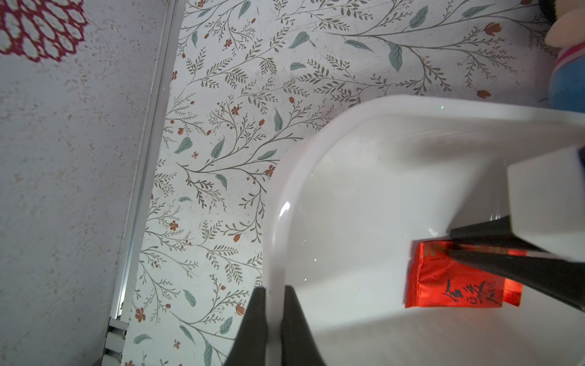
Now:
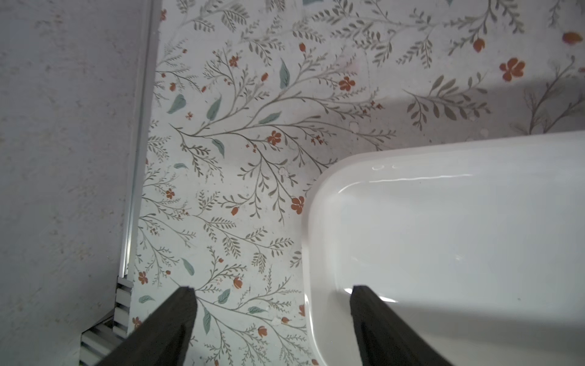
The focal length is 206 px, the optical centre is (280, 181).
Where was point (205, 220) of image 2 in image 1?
[207, 249]
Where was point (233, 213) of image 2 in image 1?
[235, 240]
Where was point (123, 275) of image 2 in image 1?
[116, 316]
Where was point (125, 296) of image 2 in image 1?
[116, 340]
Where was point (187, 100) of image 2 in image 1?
[193, 142]
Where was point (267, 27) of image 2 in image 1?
[263, 85]
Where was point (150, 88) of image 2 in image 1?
[158, 133]
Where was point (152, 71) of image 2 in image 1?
[162, 119]
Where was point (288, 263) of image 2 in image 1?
hidden
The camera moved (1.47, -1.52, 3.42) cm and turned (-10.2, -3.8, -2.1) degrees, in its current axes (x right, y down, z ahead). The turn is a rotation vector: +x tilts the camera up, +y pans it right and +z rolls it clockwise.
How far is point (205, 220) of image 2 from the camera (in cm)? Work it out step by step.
Same point in image 1: (207, 249)
Lens distortion: small
Corrected for the turn = (207, 249) rotated by (10.2, 3.8, 2.1) degrees = (223, 207)
Parallax in x = 223 − 205 = 18 px
Pixels from centre = 223 − 280 = -57 px
Depth = (focal length × move right − pixels from centre × move ahead) / parallax = (206 × 1.47 − (-57) × 3.42) / 18 = (302.82 − (-194.94)) / 18 = 497.76 / 18 = 27.7 cm
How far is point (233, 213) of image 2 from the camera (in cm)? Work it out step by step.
Same point in image 1: (235, 240)
Lens distortion: small
Corrected for the turn = (235, 240) rotated by (10.2, 3.8, 2.1) degrees = (249, 200)
Parallax in x = 249 − 233 = 16 px
Pixels from centre = 249 − 280 = -31 px
Depth = (focal length × move right − pixels from centre × move ahead) / parallax = (206 × 1.47 − (-31) × 3.42) / 16 = (302.82 − (-106.02)) / 16 = 408.84 / 16 = 25.6 cm
